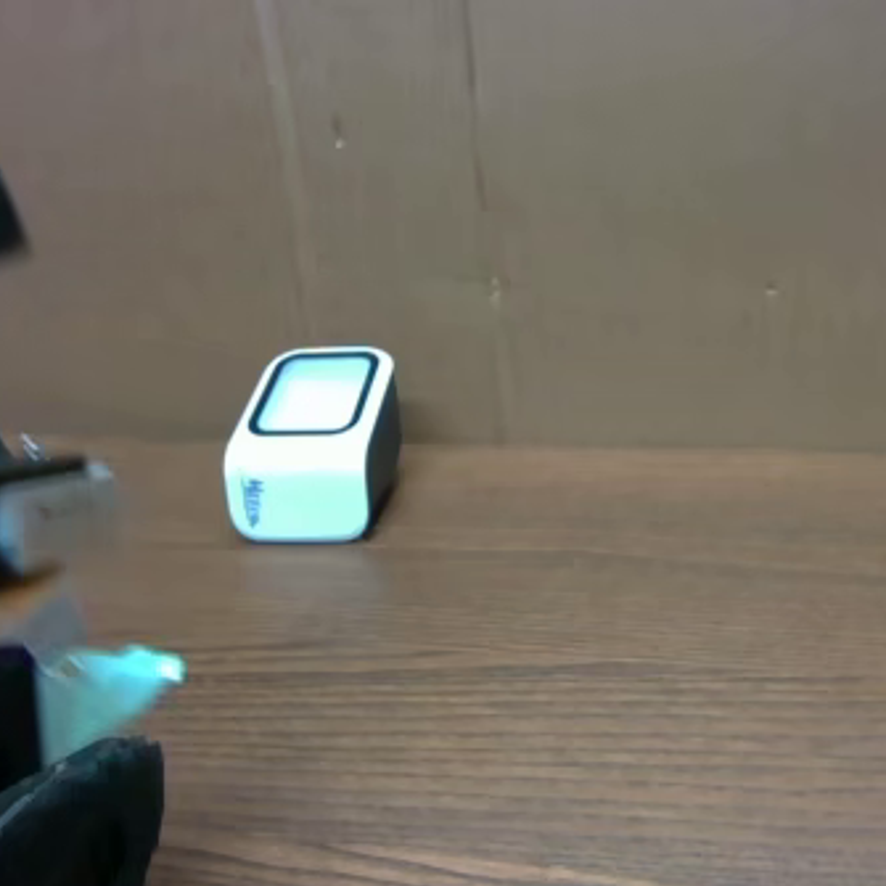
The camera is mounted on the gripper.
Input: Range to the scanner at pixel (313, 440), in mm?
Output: 515
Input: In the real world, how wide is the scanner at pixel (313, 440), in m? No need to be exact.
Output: 0.11
